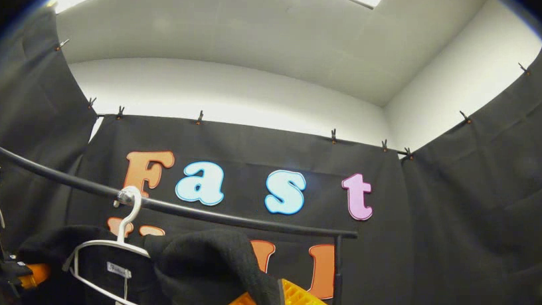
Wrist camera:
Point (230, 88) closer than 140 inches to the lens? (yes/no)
yes
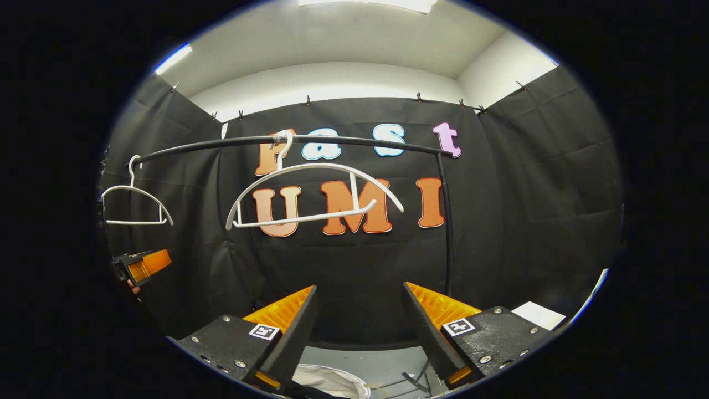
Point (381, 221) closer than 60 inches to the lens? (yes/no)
yes
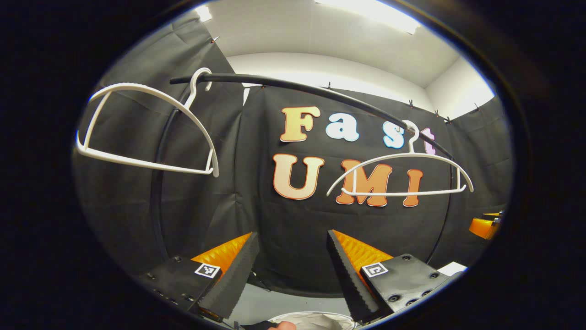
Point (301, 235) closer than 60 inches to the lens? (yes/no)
yes
